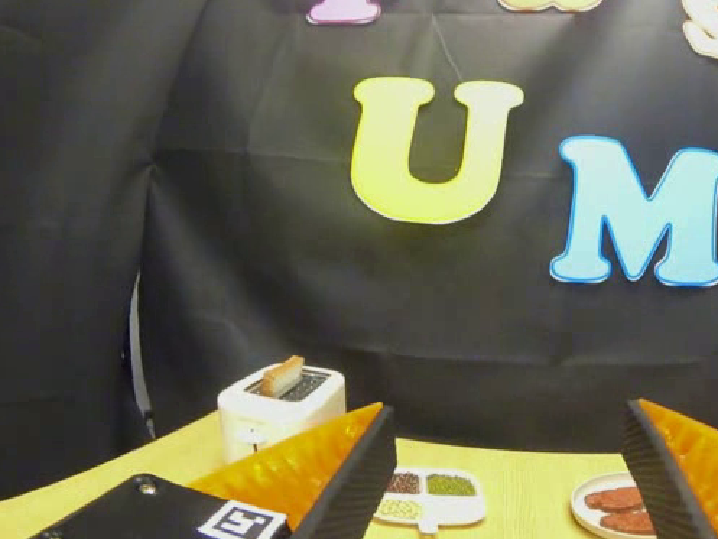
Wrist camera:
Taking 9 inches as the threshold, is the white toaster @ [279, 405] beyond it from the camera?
yes
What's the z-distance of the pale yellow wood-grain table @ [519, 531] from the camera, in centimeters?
Maybe 44.7 centimeters.
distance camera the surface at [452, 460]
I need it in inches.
Estimated at 25.5 inches.
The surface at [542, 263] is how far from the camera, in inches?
29.1 inches or so.
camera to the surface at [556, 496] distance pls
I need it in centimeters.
Close to 51.0 centimeters.
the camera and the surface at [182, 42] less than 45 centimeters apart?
no
